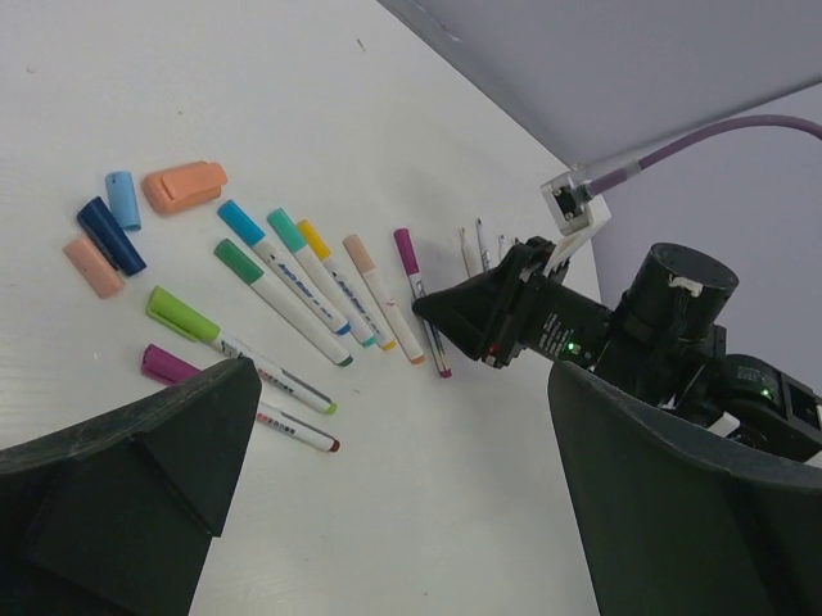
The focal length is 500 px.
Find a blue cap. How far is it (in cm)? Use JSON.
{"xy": [229, 211], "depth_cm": 31.3}
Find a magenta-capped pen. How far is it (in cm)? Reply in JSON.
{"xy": [401, 236], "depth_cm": 45.0}
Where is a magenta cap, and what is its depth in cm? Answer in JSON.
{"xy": [167, 368], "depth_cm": 26.2}
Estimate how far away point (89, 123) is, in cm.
26.4
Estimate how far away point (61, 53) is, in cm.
26.0
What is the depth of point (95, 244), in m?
0.253
